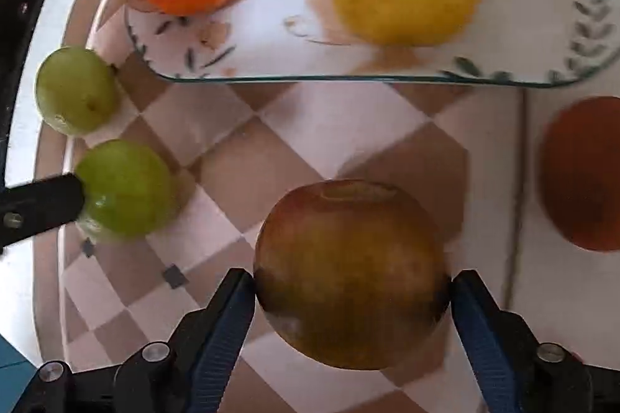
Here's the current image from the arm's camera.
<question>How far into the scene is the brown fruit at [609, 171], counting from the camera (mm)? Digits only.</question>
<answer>100</answer>
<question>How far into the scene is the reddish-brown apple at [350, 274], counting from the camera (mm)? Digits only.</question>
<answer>91</answer>
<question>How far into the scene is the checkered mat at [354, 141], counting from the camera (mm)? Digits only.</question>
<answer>166</answer>
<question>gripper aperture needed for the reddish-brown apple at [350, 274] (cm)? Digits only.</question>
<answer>5.6</answer>
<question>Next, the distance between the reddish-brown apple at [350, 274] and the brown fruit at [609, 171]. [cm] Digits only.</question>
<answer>8.4</answer>
